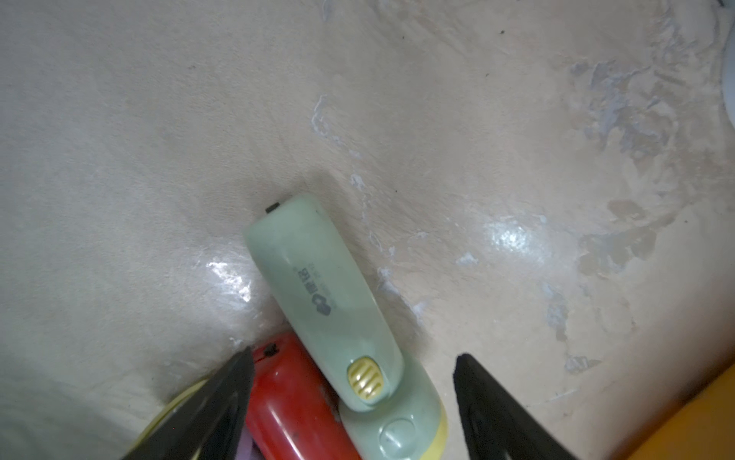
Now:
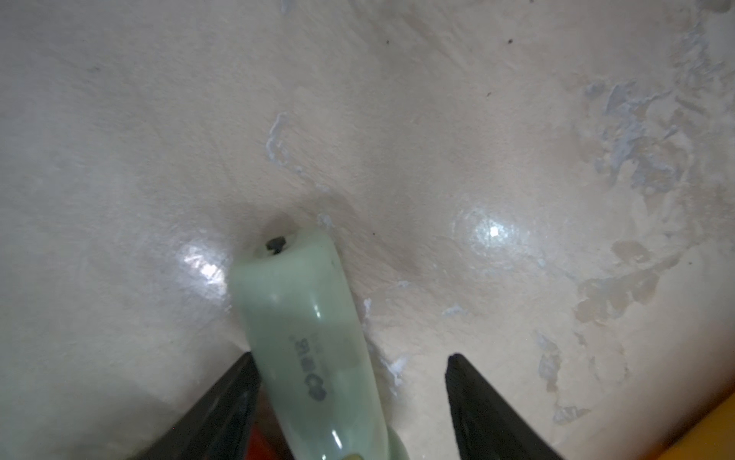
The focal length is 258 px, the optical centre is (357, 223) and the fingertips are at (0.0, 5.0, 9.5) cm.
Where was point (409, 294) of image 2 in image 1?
[427, 244]
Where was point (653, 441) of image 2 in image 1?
[667, 397]
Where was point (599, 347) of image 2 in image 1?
[603, 299]
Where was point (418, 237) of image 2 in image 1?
[432, 194]
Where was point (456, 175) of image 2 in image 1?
[463, 142]
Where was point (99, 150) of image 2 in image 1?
[192, 126]
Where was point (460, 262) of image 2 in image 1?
[470, 216]
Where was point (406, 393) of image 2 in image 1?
[427, 334]
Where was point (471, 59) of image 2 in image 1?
[471, 47]
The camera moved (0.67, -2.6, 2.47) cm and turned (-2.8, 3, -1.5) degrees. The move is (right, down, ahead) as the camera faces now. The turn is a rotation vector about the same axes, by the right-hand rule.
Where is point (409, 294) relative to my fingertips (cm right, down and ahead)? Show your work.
Same point in image 1: (427, 244)
Lens distortion: small
Corrected for the turn = (427, 244) rotated by (2.8, -3, 1.5) degrees = (412, 233)
Disparity in y = 233 - 294 = -61 px
Pixels from centre = 233 - 223 = 10 px
Depth = (focal length * move down - pixels from centre * move ahead) / disparity = (258 * (-2.6) - 10 * 2.47) / (-61) = (-670.8 - 24.7) / (-61) = -695.5 / (-61) = 11.4 cm
Right of the camera = (x - centre x) * depth / focal length = (409 - 357) * 11.4 / 258 = 2.3 cm
Down from the camera = (y - centre y) * depth / focal length = (294 - 223) * 11.4 / 258 = 3.1 cm
Offset = (right, down, depth) - fingertips = (2.3, 3.1, 11.4) - (0.0, 5.0, 9.5) = (2.3, -1.9, 1.9) cm
Between the fingers? no
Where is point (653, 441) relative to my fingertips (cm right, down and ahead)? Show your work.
Same point in image 1: (667, 397)
Lens distortion: small
Corrected for the turn = (667, 397) rotated by (2.8, -3, 1.5) degrees = (623, 377)
Disparity in y = 377 - 441 = -64 px
Pixels from centre = 377 - 223 = 154 px
Depth = (focal length * move down - pixels from centre * move ahead) / disparity = (258 * (-2.6) - 154 * 2.47) / (-64) = (-670.8 - 380.38) / (-64) = -1051.18 / (-64) = 16.4 cm
Right of the camera ~ 18.9 cm
Down from the camera ~ 13.0 cm
Offset = (right, down, depth) - fingertips = (18.9, 13.0, 16.4) - (0.0, 5.0, 9.5) = (18.9, 8.0, 6.9) cm
Between the fingers? no
